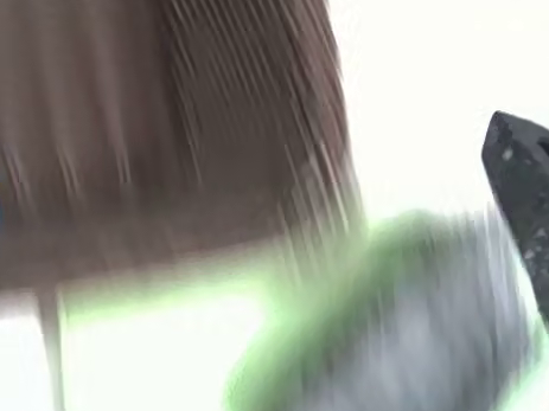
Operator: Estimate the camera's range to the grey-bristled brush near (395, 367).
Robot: 0.351 metres
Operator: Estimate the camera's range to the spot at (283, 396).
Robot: 0.334 metres
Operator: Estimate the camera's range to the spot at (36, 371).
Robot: 0.304 metres
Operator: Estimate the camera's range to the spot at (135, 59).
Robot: 0.334 metres
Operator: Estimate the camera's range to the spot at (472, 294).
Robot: 0.369 metres
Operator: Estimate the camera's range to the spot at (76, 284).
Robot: 0.233 metres
